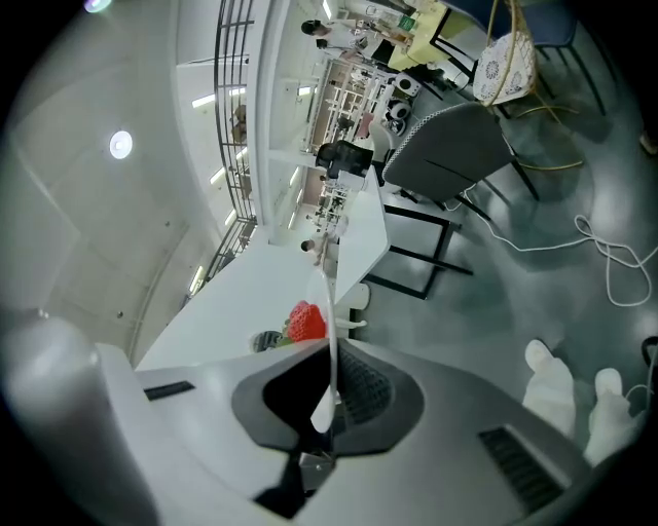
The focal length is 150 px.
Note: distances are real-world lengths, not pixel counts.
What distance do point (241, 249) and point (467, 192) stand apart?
593.8 centimetres

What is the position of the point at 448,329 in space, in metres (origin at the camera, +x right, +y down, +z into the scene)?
(0.816, 0.469, 0.897)

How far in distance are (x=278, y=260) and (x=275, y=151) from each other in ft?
8.134

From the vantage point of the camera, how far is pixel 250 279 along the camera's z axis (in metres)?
2.464

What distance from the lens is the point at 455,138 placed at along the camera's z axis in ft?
0.991

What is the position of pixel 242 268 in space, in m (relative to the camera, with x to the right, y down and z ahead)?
(-1.589, 0.107, 2.518)

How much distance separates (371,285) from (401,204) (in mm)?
1214

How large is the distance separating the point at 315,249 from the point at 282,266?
680mm

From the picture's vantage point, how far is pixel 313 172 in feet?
22.662

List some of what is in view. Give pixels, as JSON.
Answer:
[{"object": "strawberries", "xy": [306, 320]}]

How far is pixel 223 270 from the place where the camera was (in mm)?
2402

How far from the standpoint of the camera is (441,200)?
0.653 meters

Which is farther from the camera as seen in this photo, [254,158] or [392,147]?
[254,158]

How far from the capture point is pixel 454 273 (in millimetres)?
972

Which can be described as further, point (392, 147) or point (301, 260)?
point (301, 260)

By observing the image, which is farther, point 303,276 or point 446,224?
point 303,276

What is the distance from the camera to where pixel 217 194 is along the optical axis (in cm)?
585.2

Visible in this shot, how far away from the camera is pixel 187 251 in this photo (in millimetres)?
5092
